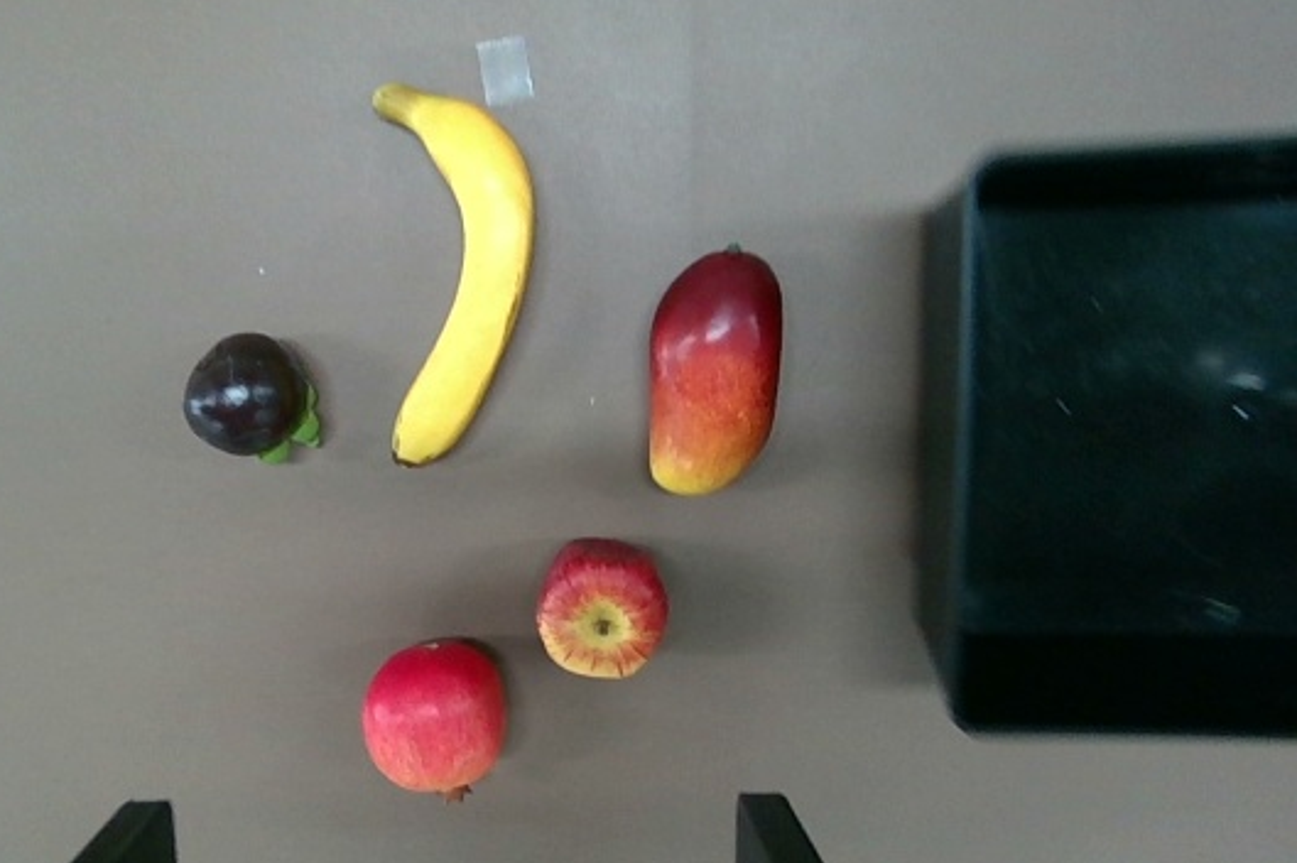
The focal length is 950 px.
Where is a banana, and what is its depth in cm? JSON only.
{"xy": [474, 153], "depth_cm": 45.3}
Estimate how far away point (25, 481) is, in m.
0.54
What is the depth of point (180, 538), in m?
0.54
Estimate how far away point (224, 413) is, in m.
0.47
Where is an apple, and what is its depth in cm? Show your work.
Pixel: (604, 596)
Endpoints: (543, 593), (664, 624)
Size in the image = √((664 - 543)² + (624 - 593)²) = 125 px
Real size ≈ 6.2 cm
Depth = focal length · real size / size in the image = 950 · 6.2 / 125 = 47.1 cm
